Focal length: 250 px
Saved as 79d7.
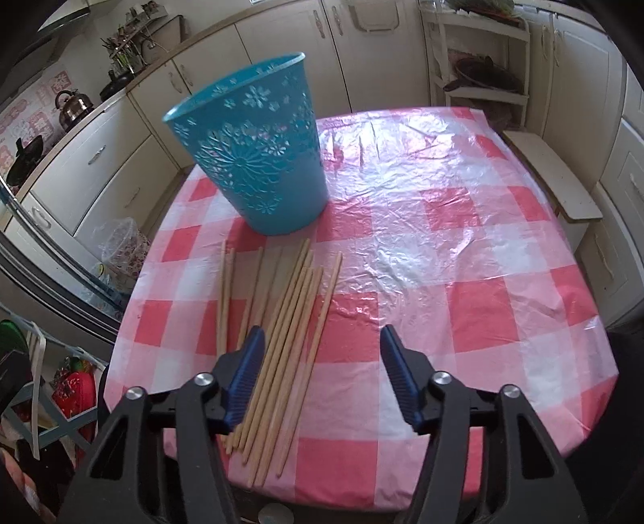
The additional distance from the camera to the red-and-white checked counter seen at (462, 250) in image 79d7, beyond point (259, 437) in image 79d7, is 4.2 cm.
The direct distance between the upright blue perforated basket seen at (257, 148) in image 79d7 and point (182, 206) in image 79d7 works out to 24.5 cm.
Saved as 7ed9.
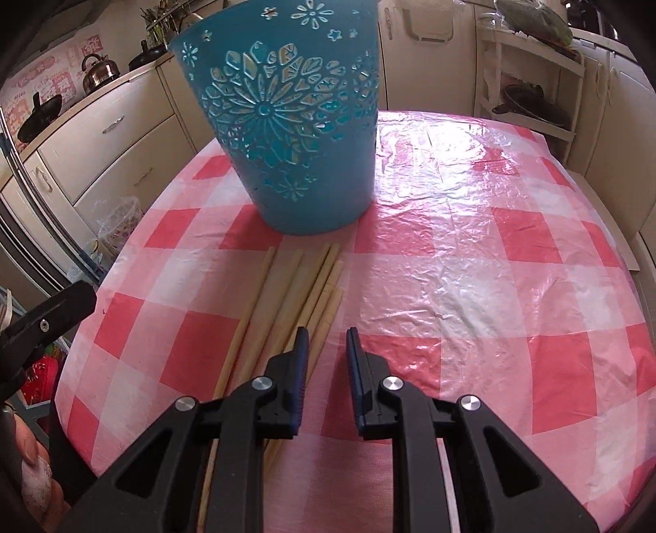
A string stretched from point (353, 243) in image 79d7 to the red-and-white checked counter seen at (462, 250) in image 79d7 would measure 10.1 cm.
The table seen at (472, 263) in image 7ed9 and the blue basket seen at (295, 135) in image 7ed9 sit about 13.2 cm from each other.
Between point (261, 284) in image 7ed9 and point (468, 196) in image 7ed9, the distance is 18.0 cm.
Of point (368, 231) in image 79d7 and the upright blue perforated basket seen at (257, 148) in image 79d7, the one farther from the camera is point (368, 231) in image 79d7.
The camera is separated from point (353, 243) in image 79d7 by 22.7 cm.
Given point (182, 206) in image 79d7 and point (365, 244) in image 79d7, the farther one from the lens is point (182, 206) in image 79d7.
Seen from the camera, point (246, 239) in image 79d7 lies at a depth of 26.7 cm.
